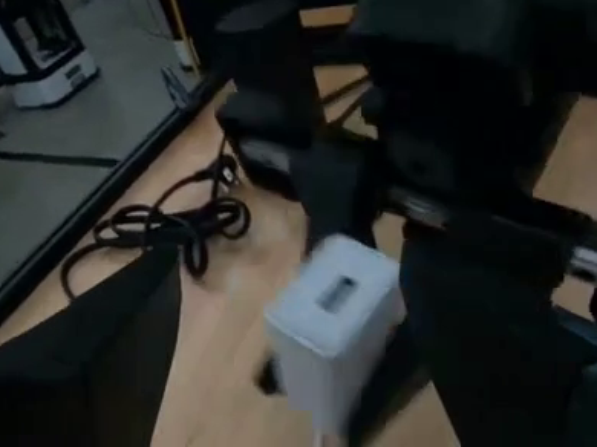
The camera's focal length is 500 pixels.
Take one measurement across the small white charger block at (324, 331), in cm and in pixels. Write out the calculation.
Physical span ~ 5.3 cm
Opposite edges: (289, 401), (366, 249)
Apparent span = sqrt((366 - 289)**2 + (401 - 249)**2) = 170 px
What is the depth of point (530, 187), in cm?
17.5
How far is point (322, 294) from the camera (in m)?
0.137
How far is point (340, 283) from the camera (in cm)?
13.9
